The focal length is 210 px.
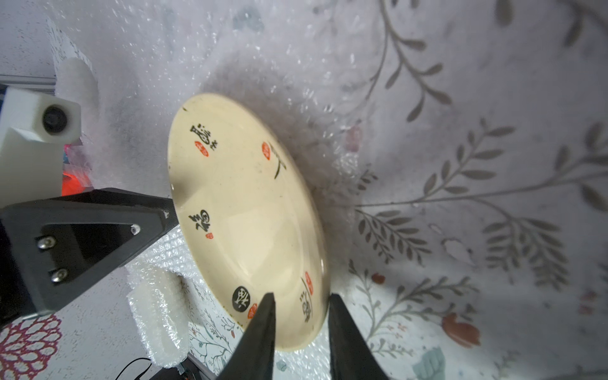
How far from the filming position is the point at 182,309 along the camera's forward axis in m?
0.289

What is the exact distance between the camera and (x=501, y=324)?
0.072 metres

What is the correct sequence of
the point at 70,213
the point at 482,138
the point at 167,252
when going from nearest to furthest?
1. the point at 482,138
2. the point at 70,213
3. the point at 167,252

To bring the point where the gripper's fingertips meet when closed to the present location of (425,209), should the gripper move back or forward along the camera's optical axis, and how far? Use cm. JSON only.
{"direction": "back", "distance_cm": 1.8}

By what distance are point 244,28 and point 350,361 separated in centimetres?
13.8

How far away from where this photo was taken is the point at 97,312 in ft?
2.035

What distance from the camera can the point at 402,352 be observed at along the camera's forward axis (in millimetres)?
100

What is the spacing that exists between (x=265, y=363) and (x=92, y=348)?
2.834ft

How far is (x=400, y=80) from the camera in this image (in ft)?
0.236

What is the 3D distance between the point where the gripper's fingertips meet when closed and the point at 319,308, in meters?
0.008

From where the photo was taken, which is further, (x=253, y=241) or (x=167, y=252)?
(x=167, y=252)

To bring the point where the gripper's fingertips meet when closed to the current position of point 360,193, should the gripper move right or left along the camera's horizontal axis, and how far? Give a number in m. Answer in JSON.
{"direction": "right", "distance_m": 0.025}

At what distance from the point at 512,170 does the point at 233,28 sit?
0.438 ft

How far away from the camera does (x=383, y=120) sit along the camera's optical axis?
7.9 cm

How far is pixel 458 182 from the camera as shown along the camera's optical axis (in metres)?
0.069

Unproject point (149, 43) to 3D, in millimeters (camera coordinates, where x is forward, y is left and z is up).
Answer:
(179, 129, 113)

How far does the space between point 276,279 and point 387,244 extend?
0.083 m

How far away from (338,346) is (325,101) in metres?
0.087

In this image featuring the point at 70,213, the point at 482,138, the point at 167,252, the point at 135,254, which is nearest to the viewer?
the point at 482,138

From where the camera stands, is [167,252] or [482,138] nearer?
[482,138]

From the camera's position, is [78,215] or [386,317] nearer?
[386,317]

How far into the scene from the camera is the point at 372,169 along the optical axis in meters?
0.086

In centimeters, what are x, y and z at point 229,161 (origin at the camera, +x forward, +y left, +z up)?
(13.8, 4.7, 1.5)

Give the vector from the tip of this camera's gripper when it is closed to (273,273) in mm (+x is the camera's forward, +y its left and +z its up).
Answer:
(49, 20, -4)

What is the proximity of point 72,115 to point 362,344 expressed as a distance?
232mm

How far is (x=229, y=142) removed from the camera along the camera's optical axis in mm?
131

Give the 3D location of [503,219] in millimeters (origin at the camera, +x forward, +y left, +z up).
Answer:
(65, -61, -9)
